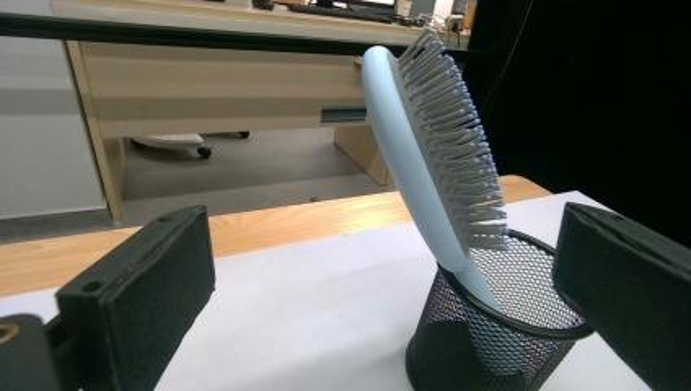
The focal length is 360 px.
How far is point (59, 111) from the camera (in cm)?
103.6
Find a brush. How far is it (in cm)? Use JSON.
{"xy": [427, 129], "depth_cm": 14.2}
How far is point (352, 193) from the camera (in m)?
1.693
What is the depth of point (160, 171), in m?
1.642
